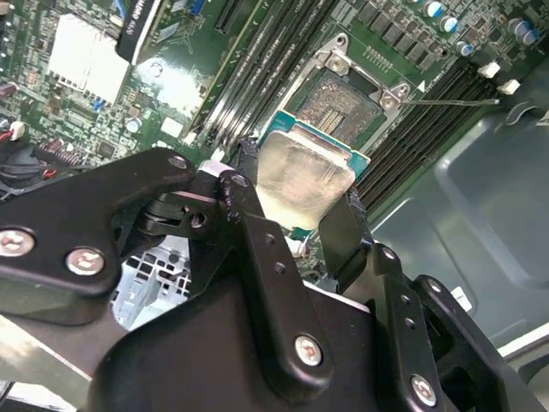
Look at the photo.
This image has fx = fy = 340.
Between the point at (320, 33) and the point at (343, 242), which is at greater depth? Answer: point at (320, 33)
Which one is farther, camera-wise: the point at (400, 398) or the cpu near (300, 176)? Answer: cpu near (300, 176)
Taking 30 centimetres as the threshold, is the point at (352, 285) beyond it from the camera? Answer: No
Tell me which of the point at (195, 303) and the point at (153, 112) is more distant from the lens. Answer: point at (153, 112)
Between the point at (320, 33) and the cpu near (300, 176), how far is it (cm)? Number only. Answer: 12.0
